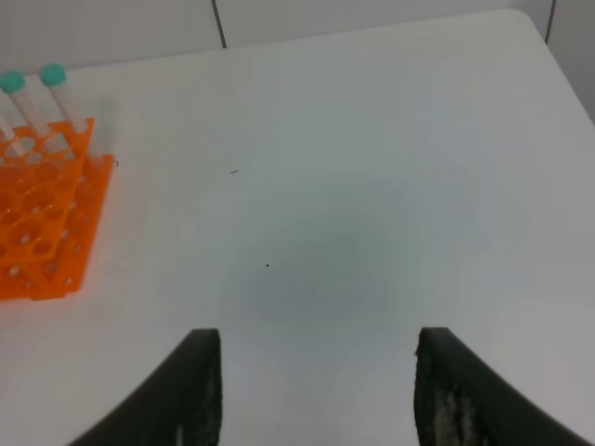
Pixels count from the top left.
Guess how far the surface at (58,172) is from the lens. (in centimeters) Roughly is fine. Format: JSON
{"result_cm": 50}

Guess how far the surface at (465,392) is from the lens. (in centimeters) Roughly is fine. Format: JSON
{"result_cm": 9}

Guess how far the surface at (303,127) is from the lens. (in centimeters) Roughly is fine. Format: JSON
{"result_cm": 57}

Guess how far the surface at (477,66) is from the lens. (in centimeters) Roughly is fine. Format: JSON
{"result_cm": 60}

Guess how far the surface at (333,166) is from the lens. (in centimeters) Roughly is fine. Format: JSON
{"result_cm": 53}

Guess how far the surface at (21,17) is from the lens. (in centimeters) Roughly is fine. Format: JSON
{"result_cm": 65}

